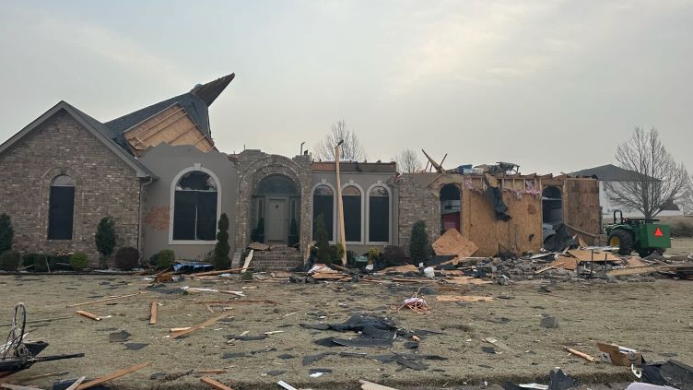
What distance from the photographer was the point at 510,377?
17.1 feet

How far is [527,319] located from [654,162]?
33189mm

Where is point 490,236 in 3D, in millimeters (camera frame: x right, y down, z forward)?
(6678, 1924, 21302)

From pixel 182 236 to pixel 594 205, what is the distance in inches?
782

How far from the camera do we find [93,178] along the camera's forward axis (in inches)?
681

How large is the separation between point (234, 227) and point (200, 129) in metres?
9.18

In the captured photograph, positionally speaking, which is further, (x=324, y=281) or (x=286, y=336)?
(x=324, y=281)

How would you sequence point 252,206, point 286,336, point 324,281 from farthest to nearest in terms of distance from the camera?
point 252,206 > point 324,281 > point 286,336

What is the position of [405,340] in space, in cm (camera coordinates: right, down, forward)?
(90, 220, 693)

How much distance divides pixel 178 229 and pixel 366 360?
14.4 metres

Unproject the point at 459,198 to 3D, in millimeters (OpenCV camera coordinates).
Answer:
(5476, 181, 22280)

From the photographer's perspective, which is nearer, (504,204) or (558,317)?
(558,317)

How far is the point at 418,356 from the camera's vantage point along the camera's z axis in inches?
240

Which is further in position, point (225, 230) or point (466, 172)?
point (466, 172)

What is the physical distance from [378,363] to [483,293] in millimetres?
7546

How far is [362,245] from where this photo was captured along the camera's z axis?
1971 cm

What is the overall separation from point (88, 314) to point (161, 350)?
3.36 m

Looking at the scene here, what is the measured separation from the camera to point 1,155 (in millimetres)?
16905

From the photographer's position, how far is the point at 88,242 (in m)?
17.1

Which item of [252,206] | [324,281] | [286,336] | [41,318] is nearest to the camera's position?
[286,336]

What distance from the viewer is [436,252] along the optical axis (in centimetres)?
1931

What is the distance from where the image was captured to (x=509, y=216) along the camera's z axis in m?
21.2

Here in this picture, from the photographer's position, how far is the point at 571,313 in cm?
955
